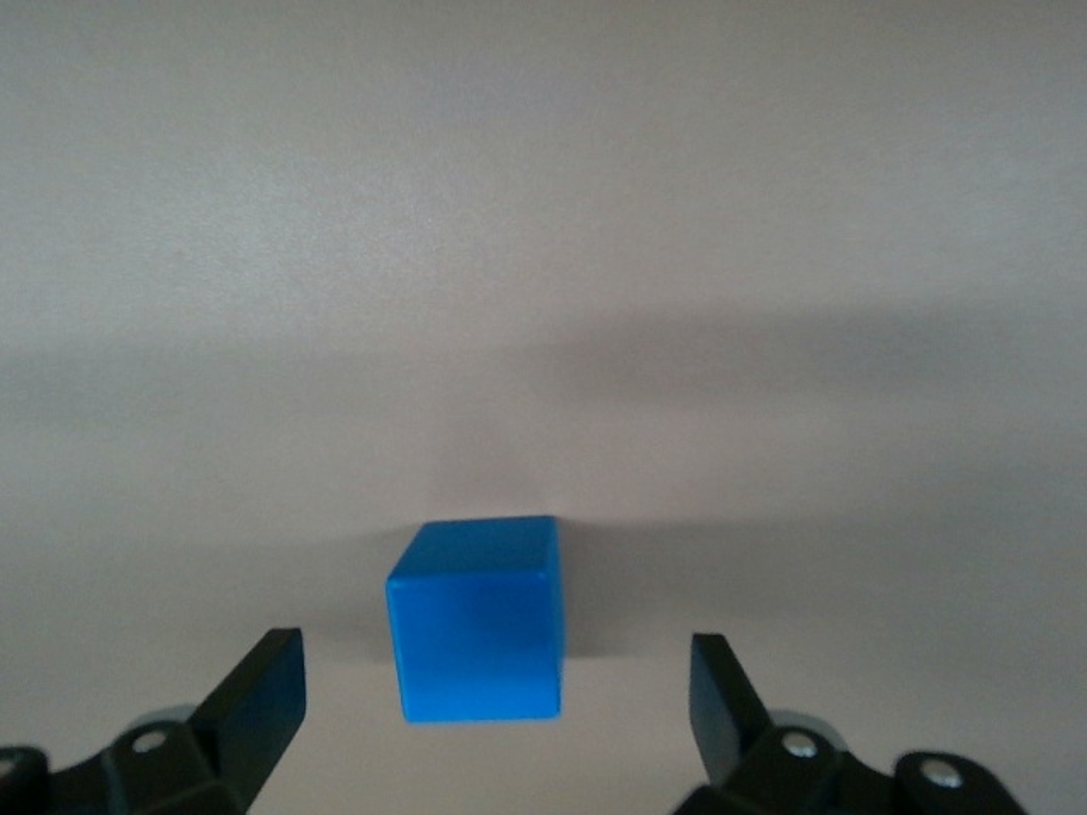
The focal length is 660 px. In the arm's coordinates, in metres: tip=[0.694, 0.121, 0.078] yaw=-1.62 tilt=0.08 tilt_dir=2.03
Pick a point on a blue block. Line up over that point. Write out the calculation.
Blue block: pixel (479, 622)
Going straight down, the gripper lands at: (518, 590)
Offset right in the picture ≈ -0.013 m
Offset up in the picture ≈ -0.010 m
Picture right, in the arm's axes = (cos(yaw), sin(yaw)) = (cos(-1.62), sin(-1.62)) = (-0.049, -0.999)
Picture up, in the arm's axes = (-sin(yaw), cos(yaw)) = (0.999, -0.049)
Move = offset right × picture right + offset up × picture up = -0.013 × (-0.049, -0.999) + (-0.010) × (0.999, -0.049) = (-0.009, 0.013) m
New position = tip + move = (0.694, 0.121) + (-0.009, 0.013) = (0.685, 0.134) m
Distance to move = √((-0.009)² + 0.013²) = 0.016 m
Lined up already (within 0.02 m)? 0.016 < 0.02, so yes
